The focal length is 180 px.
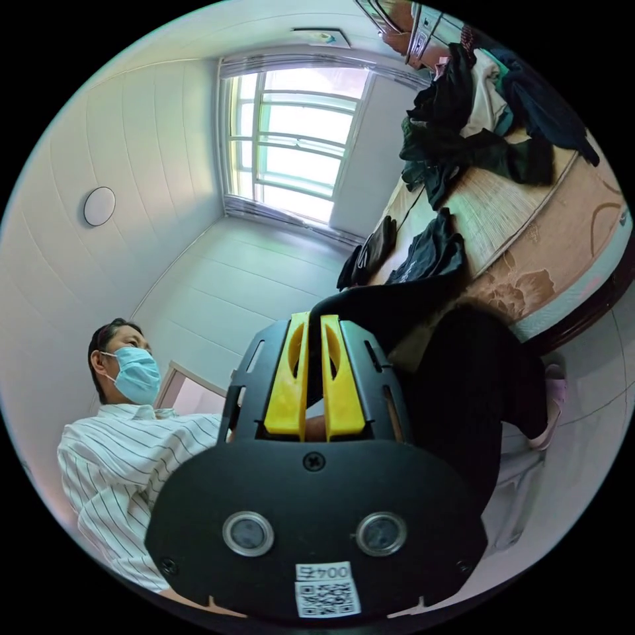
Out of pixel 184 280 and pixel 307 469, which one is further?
pixel 184 280

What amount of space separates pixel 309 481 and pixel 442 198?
800 mm

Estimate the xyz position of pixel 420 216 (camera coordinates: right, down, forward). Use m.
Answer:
(0.455, -0.478, 0.679)

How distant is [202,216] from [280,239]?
1.453 meters

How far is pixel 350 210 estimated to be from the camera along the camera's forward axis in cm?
238.2

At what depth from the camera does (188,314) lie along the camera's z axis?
2.059 meters

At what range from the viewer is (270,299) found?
7.677 feet

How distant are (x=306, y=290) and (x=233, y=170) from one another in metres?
2.476

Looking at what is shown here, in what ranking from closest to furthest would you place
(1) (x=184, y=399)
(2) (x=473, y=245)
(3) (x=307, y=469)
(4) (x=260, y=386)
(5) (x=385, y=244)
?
1. (3) (x=307, y=469)
2. (4) (x=260, y=386)
3. (2) (x=473, y=245)
4. (5) (x=385, y=244)
5. (1) (x=184, y=399)

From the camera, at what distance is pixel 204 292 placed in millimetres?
2224

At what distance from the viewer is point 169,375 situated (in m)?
1.719

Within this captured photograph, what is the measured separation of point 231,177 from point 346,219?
2112mm

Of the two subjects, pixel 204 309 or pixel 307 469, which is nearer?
pixel 307 469

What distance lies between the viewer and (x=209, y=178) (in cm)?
210.7

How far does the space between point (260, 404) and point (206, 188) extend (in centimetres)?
354.1

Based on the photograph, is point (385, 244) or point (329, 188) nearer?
point (385, 244)

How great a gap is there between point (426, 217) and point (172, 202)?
2994 millimetres

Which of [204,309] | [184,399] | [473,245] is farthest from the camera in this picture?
[204,309]

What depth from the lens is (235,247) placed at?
2.624 metres

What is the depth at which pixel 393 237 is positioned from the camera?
0.969 metres

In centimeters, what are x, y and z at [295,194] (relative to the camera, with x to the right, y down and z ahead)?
(-38.1, -204.7, 253.6)

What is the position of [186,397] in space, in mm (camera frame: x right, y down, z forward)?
(-1522, 846, 1696)

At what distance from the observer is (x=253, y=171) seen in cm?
225.6
